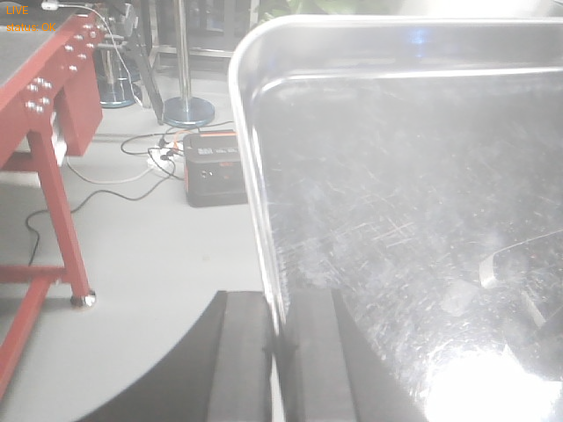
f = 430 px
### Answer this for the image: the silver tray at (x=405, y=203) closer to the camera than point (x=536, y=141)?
yes

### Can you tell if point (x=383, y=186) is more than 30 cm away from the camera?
no

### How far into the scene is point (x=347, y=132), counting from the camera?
~16.4 cm

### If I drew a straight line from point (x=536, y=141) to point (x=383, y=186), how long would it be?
~10.6 cm

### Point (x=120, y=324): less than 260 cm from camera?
yes

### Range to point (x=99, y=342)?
~110.9 cm

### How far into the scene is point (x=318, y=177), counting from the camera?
~15.4 cm

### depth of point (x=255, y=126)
~17.3 cm

